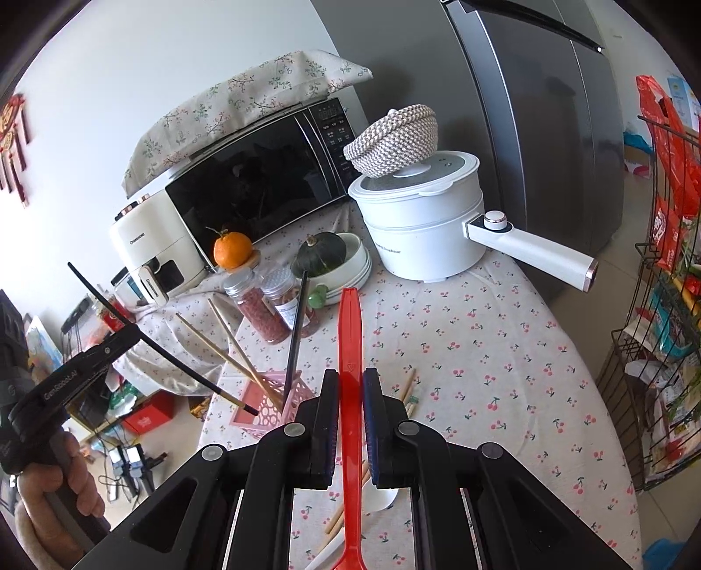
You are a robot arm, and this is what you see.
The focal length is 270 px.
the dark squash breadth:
10.3 cm
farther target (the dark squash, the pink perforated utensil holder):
The dark squash
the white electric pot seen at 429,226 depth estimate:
37.5 cm
